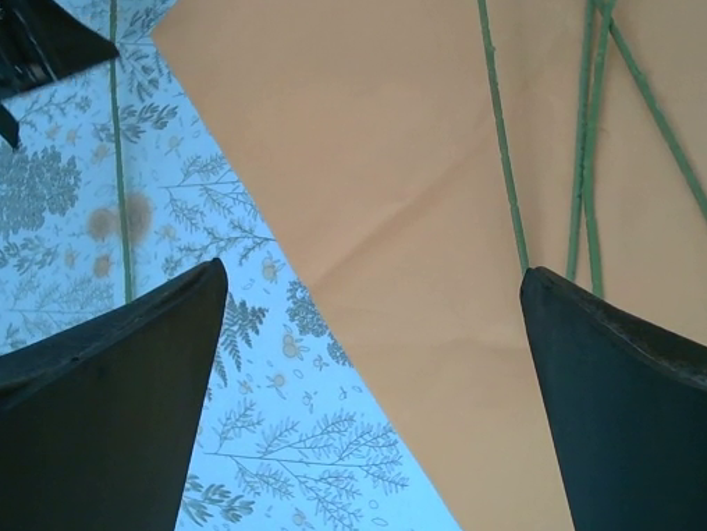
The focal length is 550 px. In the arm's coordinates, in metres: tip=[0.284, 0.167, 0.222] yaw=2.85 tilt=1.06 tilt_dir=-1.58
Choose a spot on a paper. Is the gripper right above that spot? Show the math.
Paper: at (324, 49)
Where the gripper would land: (527, 278)
Gap right in the picture ≈ -0.143 m
Gap up in the picture ≈ 0.170 m
Picture right, in the arm's axes = (cos(yaw), sin(yaw)) = (cos(2.85), sin(2.85)) = (-0.958, 0.287)
Picture up, in the arm's axes = (-sin(yaw), cos(yaw)) = (-0.287, -0.958)
Move = gap right × picture right + gap up × picture up = -0.143 × (-0.958, 0.287) + 0.170 × (-0.287, -0.958) = (0.088, -0.204) m
New position = tip + move = (0.284, 0.167) + (0.088, -0.204) = (0.372, -0.037) m
Distance to move = √(0.088² + (-0.204)²) = 0.222 m
Lined up (within 0.02 m)? 0.222 ≥ 0.02, so no
